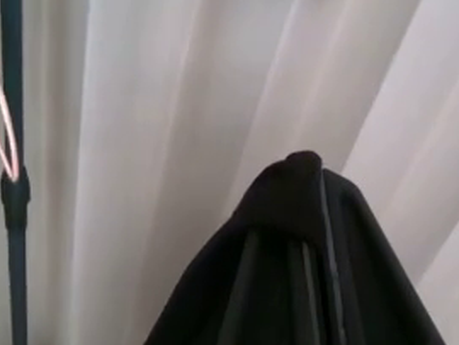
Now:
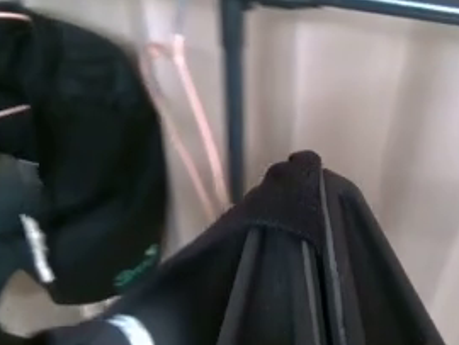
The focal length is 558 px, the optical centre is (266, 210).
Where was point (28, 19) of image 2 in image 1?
out of view
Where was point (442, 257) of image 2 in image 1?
[225, 187]
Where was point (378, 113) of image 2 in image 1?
[174, 38]
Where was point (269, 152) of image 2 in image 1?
[62, 61]
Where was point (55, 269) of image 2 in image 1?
out of view
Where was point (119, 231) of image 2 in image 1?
out of view
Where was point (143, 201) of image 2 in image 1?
out of view
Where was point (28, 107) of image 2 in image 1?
out of view
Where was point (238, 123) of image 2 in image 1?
out of view
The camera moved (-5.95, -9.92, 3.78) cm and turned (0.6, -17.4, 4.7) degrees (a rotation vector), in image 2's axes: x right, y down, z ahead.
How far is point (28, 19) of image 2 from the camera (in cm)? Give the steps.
In image 1: out of view, so can't triangulate
Estimated depth ≈ 63.5 cm
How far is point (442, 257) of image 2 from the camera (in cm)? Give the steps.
In image 1: (225, 187)
Lens distortion: small
Without the rotation = (225, 187) rotated by (-0.6, 17.4, -4.7) degrees = (395, 189)
Parallax in y = 189 − 257 = -68 px
Pixels from centre = 189 − 210 = -21 px
Depth = (focal length × move down − pixels from centre × move ahead) ÷ parallax = (558 × (-9.92) − (-21) × 3.78) ÷ (-68) = (-5535.36 − (-79.38)) ÷ (-68) = -5455.98 ÷ (-68) = 80.2 cm
